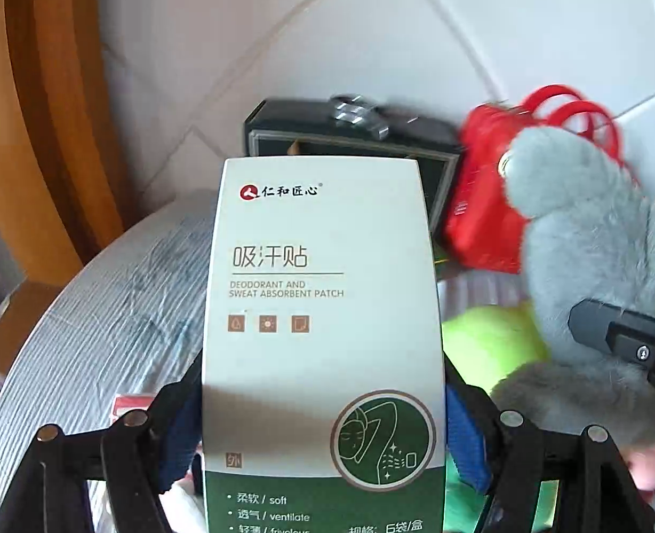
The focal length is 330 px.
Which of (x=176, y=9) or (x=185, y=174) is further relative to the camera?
(x=185, y=174)

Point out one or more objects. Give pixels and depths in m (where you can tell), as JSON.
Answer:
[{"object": "plush toy", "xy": [599, 248]}, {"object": "dark box", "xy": [353, 141], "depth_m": 0.386}]

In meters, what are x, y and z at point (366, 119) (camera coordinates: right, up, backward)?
(0.051, 0.190, -0.394)

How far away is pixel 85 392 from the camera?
290mm

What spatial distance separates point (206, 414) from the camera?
0.297 feet

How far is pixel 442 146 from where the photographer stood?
388 mm

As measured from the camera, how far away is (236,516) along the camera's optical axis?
0.256ft

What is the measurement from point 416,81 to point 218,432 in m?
0.496

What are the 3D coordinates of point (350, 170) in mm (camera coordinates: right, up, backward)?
(9, 38, -126)

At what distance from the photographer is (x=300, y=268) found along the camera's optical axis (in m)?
0.109

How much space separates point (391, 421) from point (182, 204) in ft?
1.851

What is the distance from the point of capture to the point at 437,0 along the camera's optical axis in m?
0.327

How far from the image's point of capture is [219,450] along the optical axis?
86 millimetres

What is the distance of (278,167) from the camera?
12.5 centimetres

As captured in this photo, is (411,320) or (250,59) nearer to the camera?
(411,320)

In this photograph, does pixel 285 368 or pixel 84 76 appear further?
pixel 84 76

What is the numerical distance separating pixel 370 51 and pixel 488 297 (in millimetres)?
396

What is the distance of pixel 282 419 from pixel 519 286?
0.484 m
